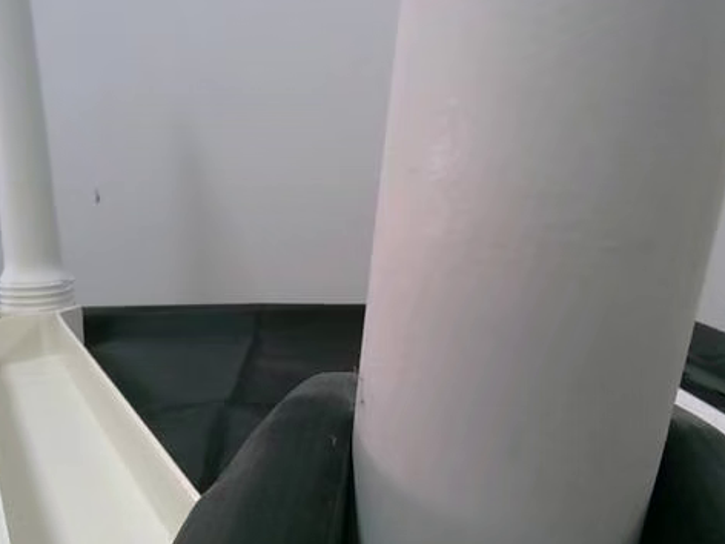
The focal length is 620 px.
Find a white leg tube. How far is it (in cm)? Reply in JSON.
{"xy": [564, 119], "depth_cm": 5.5}
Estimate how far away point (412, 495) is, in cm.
6.3
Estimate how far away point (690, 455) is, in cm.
6.7
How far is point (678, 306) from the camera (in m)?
0.06
